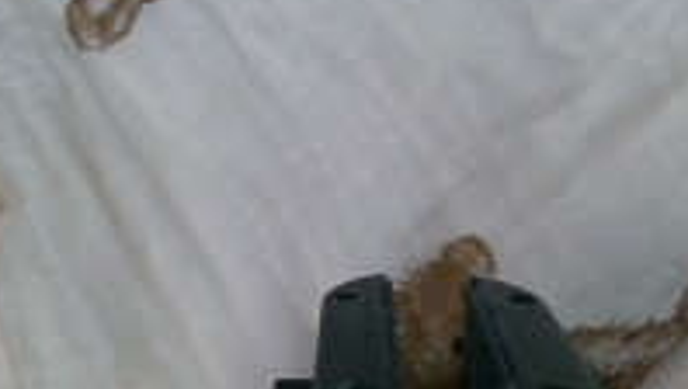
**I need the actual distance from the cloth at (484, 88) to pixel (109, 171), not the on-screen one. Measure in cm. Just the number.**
7.2

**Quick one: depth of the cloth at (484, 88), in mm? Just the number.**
145

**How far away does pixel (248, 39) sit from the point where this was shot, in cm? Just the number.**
15.5

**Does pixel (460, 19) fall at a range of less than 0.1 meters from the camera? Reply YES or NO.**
NO

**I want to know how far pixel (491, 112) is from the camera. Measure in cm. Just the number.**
14.2

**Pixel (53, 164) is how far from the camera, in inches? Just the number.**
5.7

